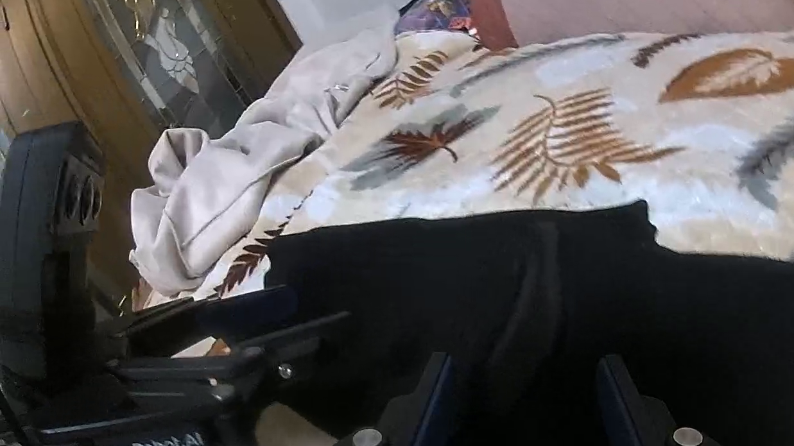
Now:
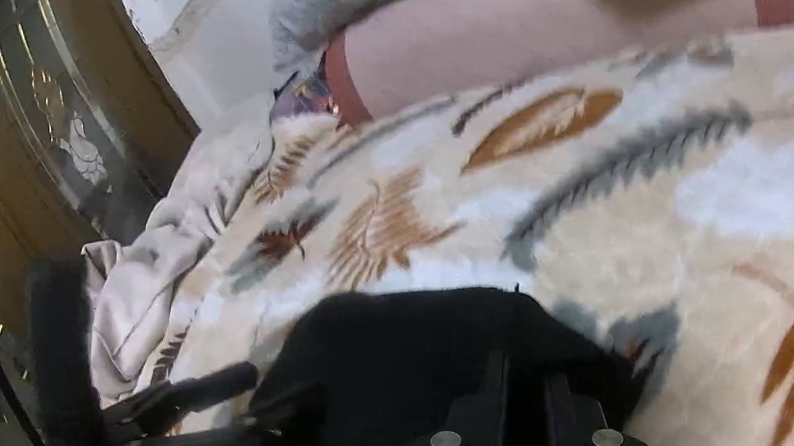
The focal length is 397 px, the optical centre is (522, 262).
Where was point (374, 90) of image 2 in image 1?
[525, 16]
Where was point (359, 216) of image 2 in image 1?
[532, 126]
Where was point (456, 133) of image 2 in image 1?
[639, 65]
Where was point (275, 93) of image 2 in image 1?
[399, 10]
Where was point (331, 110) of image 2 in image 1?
[467, 31]
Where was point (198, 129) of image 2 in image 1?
[301, 43]
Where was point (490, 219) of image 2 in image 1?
[711, 149]
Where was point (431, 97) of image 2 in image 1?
[591, 33]
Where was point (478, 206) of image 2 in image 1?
[692, 135]
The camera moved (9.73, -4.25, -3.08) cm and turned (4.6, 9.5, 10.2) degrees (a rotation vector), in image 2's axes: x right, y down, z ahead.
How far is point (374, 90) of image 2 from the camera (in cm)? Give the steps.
Match in image 1: (525, 16)
Lens distortion: too large to triangulate
Estimated depth ≈ 58.8 cm
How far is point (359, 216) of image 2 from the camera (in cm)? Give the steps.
Match in image 1: (532, 126)
Lens distortion: too large to triangulate
Estimated depth ≈ 37.6 cm
